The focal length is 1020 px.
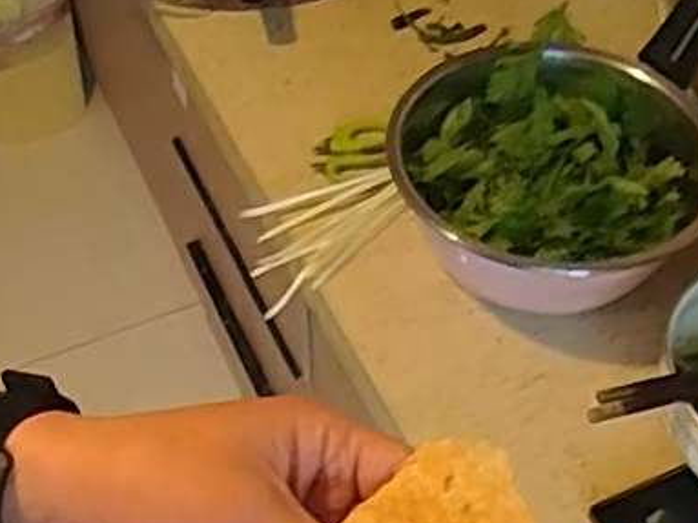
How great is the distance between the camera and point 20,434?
1.054 ft

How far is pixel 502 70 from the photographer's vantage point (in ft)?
2.620

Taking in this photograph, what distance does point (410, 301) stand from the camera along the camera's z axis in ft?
2.486

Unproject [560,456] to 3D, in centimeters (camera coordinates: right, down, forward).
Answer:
(13.5, 12.5, 68.4)

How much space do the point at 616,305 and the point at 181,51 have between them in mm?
465

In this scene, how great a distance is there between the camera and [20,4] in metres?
1.774

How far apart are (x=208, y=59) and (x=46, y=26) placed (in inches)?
37.80

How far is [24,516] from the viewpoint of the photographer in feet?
1.033

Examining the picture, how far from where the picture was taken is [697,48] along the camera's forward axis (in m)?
0.801

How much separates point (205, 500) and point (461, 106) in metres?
0.555

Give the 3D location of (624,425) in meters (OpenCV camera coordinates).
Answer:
(0.177, 0.105, 0.689)

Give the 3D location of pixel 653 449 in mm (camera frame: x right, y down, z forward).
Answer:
(192, 118, 675)

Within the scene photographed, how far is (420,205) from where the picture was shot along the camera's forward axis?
0.729 metres

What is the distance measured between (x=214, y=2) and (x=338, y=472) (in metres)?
0.730

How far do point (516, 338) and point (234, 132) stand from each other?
30.1 centimetres

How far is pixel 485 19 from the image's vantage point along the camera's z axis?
100.0cm

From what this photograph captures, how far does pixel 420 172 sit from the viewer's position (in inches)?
29.82
